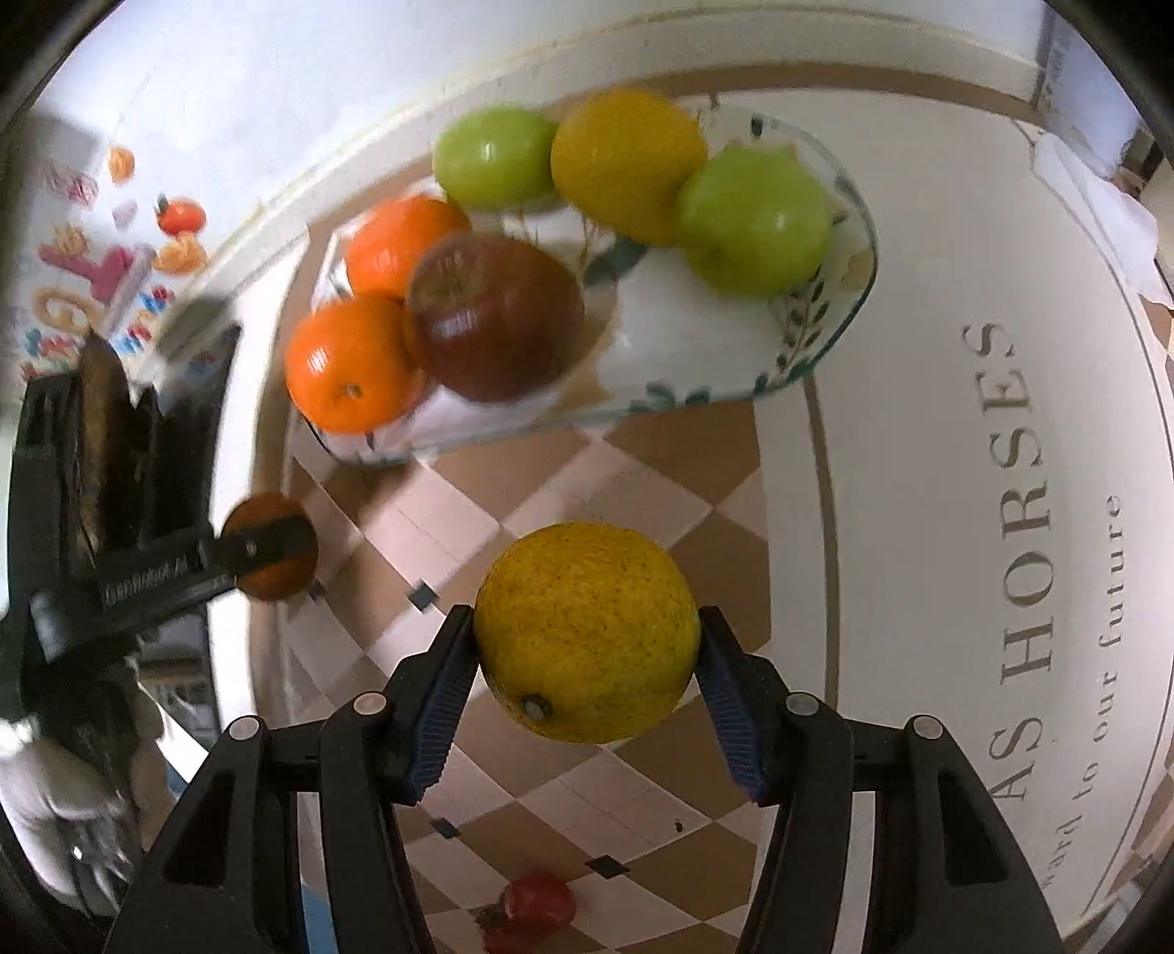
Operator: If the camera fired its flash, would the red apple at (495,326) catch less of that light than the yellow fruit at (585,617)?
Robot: yes
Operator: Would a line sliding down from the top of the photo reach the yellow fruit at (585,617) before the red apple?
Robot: no
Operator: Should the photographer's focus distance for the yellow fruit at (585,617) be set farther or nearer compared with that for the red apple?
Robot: nearer
